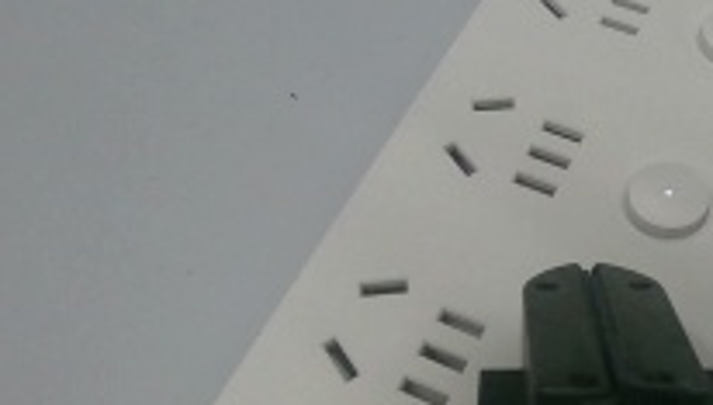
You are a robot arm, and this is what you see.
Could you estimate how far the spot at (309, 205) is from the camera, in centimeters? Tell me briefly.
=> The distance from the camera to the spot at (309, 205) is 17.3 cm.
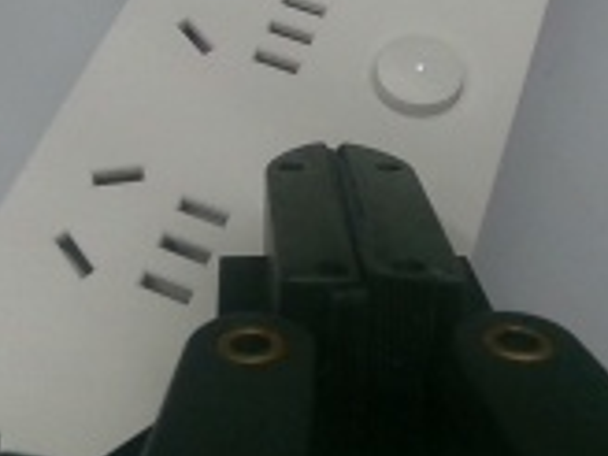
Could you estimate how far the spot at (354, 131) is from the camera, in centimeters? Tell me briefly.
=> The distance from the camera to the spot at (354, 131) is 12.6 cm.
